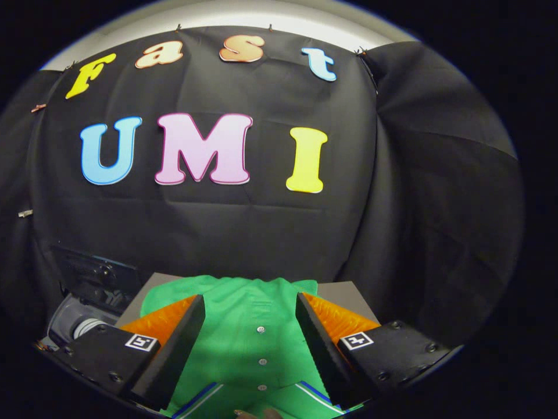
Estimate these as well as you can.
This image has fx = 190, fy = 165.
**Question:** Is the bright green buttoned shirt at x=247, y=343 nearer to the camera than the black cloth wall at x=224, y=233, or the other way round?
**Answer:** The bright green buttoned shirt.

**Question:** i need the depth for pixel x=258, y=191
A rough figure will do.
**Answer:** 72 centimetres.

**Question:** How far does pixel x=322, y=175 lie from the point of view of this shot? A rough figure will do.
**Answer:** 77 centimetres.

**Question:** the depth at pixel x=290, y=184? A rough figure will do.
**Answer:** 74 centimetres.

